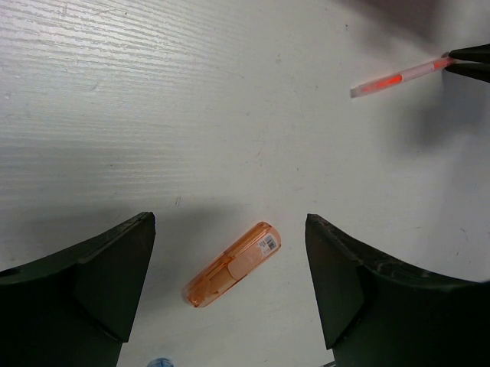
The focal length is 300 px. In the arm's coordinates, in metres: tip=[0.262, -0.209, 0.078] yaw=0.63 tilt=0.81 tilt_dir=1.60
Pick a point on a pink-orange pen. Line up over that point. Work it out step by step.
Pink-orange pen: at (409, 74)
Going straight down, the gripper lands at: (182, 190)
Error right in the image ≈ 0.225 m
Error up in the image ≈ 0.087 m
Image right, in the arm's axes = (cos(yaw), sin(yaw)) = (cos(0.63), sin(0.63)) = (0.808, 0.589)
Image up, in the arm's axes = (-sin(yaw), cos(yaw)) = (-0.589, 0.808)
Move = error right × image right + error up × image up = 0.225 × (0.808, 0.589) + 0.087 × (-0.589, 0.808) = (0.131, 0.203) m
Goal = tip + move = (0.262, -0.209) + (0.131, 0.203) = (0.393, -0.006) m
Length of the move = √(0.131² + 0.203²) = 0.242 m
Already lined up (within 0.02 m)? 0.242 ≥ 0.02, so no
